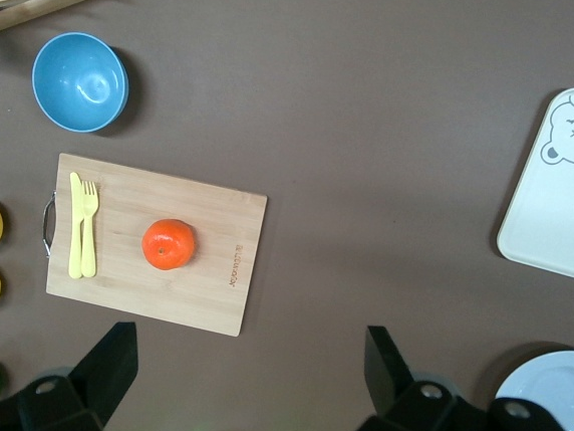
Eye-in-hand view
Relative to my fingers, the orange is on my left.
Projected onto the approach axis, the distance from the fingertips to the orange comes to 39.0cm.
